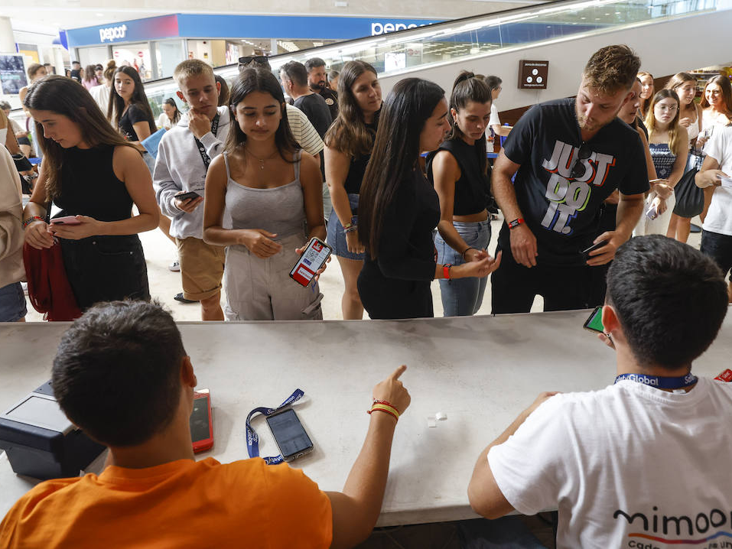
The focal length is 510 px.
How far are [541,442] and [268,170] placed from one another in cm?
153

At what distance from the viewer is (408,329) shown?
1882mm

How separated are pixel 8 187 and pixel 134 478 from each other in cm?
170

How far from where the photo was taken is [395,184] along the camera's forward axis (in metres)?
1.82

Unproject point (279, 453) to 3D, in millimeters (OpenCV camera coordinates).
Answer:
(-212, 445, 1286)

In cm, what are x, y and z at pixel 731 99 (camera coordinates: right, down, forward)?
(327, -157, 437)

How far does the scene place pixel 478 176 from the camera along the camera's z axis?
2.65 metres

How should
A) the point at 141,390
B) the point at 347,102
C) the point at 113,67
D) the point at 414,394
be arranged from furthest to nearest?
the point at 113,67, the point at 347,102, the point at 414,394, the point at 141,390

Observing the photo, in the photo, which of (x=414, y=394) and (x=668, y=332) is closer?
(x=668, y=332)

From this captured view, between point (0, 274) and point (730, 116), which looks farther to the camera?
point (730, 116)

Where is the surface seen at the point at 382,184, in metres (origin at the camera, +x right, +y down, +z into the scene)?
(0.06, -0.32, 1.84)

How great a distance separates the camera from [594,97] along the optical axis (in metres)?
1.96

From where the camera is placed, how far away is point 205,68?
3.03 meters

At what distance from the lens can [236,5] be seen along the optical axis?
1364cm

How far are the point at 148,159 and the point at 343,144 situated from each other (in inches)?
86.1

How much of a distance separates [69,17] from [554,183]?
17581 mm

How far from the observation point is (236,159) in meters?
2.07

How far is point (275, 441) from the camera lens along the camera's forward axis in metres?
1.33

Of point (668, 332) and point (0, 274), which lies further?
point (0, 274)

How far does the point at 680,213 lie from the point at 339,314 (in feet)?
8.79

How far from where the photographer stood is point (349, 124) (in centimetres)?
253

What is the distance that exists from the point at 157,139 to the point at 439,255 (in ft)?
6.72

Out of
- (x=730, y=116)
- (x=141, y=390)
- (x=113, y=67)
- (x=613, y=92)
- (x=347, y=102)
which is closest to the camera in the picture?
(x=141, y=390)
